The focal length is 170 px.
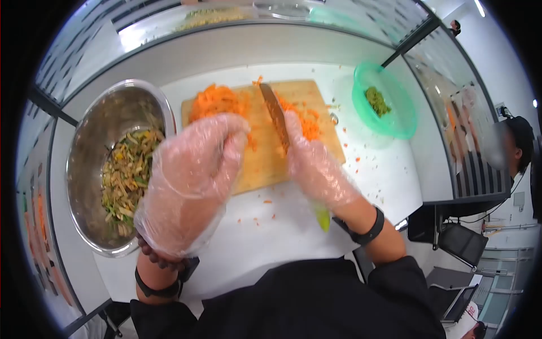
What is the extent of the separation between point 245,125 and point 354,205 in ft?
0.602

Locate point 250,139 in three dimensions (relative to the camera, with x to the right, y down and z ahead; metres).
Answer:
(-0.056, -0.074, 0.318)

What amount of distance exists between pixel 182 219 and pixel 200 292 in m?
0.278

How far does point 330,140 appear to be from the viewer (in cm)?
35.6

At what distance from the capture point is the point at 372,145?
1.326 feet

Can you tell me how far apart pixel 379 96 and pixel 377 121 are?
3.38 inches

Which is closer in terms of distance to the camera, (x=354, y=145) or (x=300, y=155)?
(x=300, y=155)

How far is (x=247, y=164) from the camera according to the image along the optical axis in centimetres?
31.3

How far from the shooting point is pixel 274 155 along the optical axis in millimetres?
324

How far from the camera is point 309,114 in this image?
0.353 m

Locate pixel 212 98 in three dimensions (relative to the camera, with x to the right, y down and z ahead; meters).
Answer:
(-0.124, -0.146, 0.273)

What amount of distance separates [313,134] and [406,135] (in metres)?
0.351

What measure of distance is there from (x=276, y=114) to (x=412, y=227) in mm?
1067

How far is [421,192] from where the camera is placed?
43.8 centimetres

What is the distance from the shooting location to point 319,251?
1.111 ft

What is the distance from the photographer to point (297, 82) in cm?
35.3

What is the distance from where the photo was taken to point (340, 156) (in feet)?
1.171

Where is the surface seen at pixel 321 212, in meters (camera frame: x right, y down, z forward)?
(0.063, 0.052, 0.262)

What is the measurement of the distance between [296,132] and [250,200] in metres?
0.152
